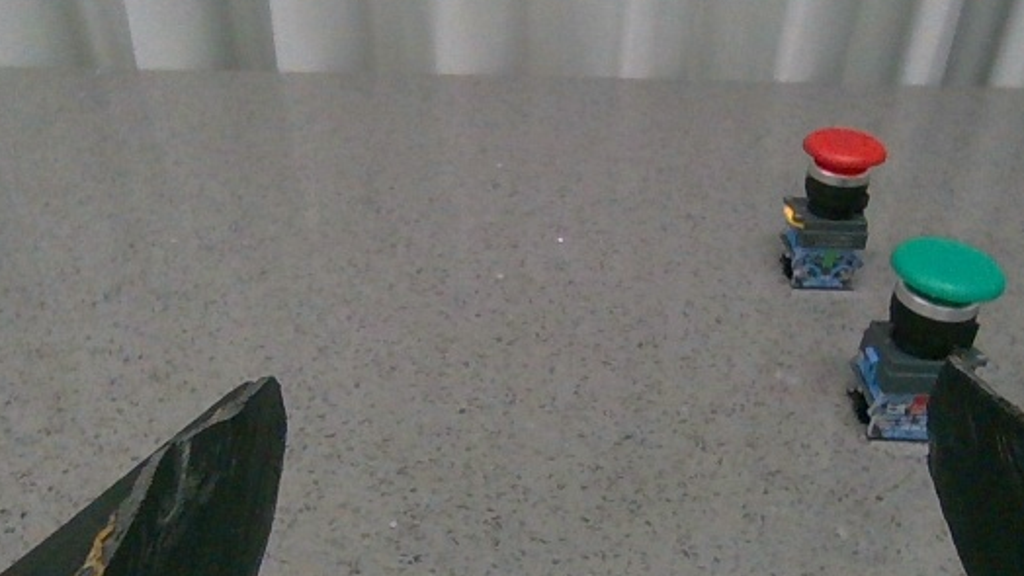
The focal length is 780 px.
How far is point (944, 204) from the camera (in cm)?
48.1
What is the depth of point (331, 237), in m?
0.434
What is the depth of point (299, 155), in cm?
53.3
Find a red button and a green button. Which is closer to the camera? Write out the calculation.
Red button: at (841, 151), depth ≈ 36.1 cm
Green button: at (944, 270), depth ≈ 27.9 cm
Depths: 27.9 < 36.1
Answer: green button
